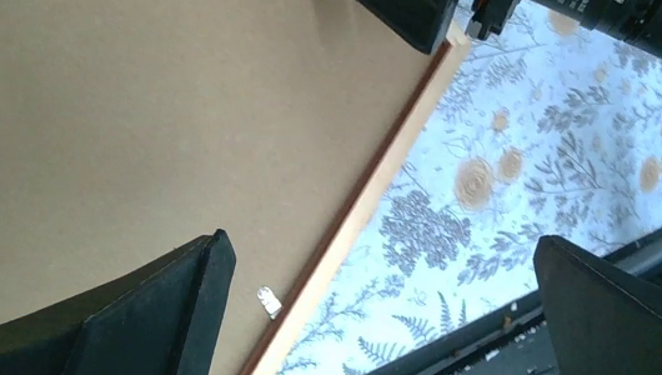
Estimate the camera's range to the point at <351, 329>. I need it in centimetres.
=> 35.6 cm
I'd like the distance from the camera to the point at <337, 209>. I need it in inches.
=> 12.8 in
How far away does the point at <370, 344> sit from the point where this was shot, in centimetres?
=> 36.5 cm
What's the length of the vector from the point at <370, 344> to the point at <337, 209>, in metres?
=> 0.103 m
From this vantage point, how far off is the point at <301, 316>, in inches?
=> 12.5 in
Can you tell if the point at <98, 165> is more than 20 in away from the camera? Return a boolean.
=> False
